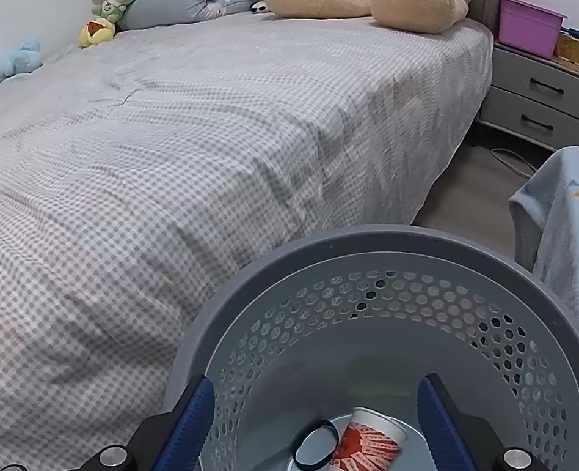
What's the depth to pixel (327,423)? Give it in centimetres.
approximately 36 centimetres
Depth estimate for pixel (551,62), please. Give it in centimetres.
approximately 99 centimetres
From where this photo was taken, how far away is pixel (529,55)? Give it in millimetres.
approximately 1017 millimetres
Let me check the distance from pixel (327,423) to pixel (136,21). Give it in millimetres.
approximately 1492 millimetres
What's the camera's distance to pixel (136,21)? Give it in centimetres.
approximately 121 centimetres
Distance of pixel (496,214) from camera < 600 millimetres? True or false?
false
